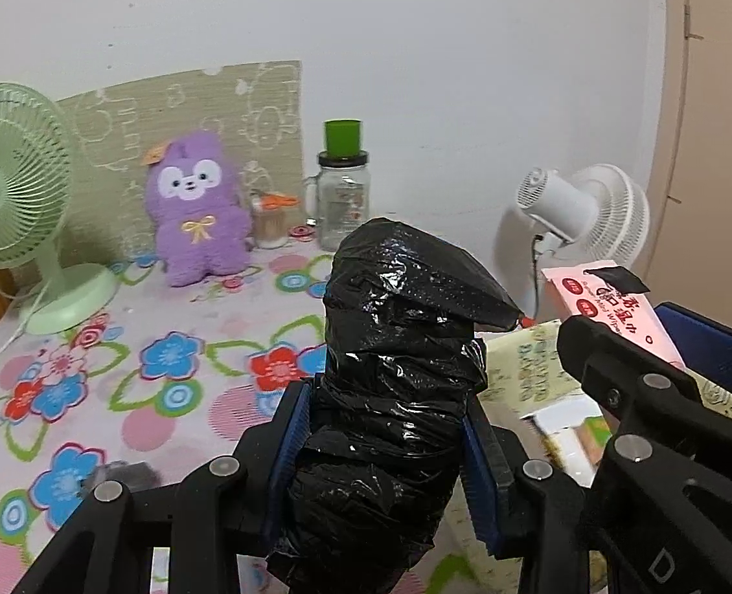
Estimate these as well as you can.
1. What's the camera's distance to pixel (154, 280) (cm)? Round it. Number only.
52
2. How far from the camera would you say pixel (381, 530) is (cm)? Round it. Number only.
8
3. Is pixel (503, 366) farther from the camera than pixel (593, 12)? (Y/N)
N
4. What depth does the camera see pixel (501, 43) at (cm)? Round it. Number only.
64
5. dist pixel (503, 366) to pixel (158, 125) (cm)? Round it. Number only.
57
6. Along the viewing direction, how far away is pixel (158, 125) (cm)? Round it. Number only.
51
